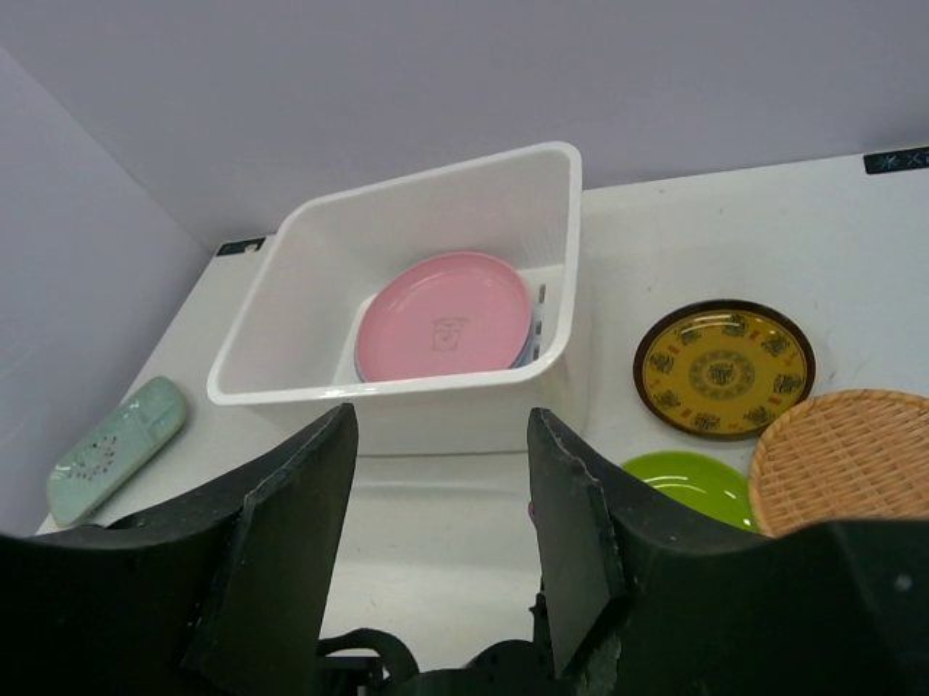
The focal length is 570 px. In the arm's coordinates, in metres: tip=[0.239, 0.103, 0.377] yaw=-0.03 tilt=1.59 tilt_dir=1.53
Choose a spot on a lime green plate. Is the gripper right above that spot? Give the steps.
Lime green plate: at (694, 479)
Where the gripper would land: (648, 680)
Offset right in the picture ≈ 0.067 m
Offset up in the picture ≈ 0.141 m
Picture right, in the arm's axes = (cos(yaw), sin(yaw)) = (cos(-0.03), sin(-0.03)) = (1.000, -0.030)
Picture up, in the arm's axes = (-sin(yaw), cos(yaw)) = (0.030, 1.000)
Move = offset right × picture right + offset up × picture up = 0.067 × (1.000, -0.030) + 0.141 × (0.030, 1.000) = (0.071, 0.139) m
New position = tip + move = (0.239, 0.103) + (0.071, 0.139) = (0.310, 0.242) m
Length of the move = √(0.071² + 0.139²) = 0.156 m
Lined up (within 0.02 m)? 0.156 ≥ 0.02, so no
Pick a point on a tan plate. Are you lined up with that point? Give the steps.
Tan plate: at (846, 456)
Where the gripper would land: (648, 680)
Offset right in the picture ≈ 0.178 m
Offset up in the picture ≈ 0.136 m
Picture right, in the arm's axes = (cos(yaw), sin(yaw)) = (cos(-0.03), sin(-0.03)) = (1.000, -0.030)
Picture up, in the arm's axes = (-sin(yaw), cos(yaw)) = (0.030, 1.000)
Move = offset right × picture right + offset up × picture up = 0.178 × (1.000, -0.030) + 0.136 × (0.030, 1.000) = (0.182, 0.131) m
New position = tip + move = (0.239, 0.103) + (0.182, 0.131) = (0.421, 0.234) m
Length of the move = √(0.182² + 0.131²) = 0.224 m
Lined up (within 0.02 m)? 0.224 ≥ 0.02, so no
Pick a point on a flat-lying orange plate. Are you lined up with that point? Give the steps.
Flat-lying orange plate: at (720, 366)
Where the gripper would land: (648, 680)
Offset right in the picture ≈ 0.116 m
Offset up in the picture ≈ 0.248 m
Picture right, in the arm's axes = (cos(yaw), sin(yaw)) = (cos(-0.03), sin(-0.03)) = (1.000, -0.030)
Picture up, in the arm's axes = (-sin(yaw), cos(yaw)) = (0.030, 1.000)
Move = offset right × picture right + offset up × picture up = 0.116 × (1.000, -0.030) + 0.248 × (0.030, 1.000) = (0.123, 0.245) m
New position = tip + move = (0.239, 0.103) + (0.123, 0.245) = (0.362, 0.348) m
Length of the move = √(0.123² + 0.245²) = 0.274 m
Lined up (within 0.02 m)? 0.274 ≥ 0.02, so no
